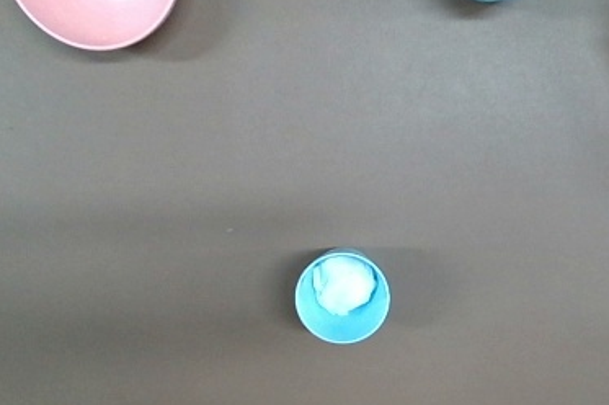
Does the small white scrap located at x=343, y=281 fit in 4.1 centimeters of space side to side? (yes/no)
No
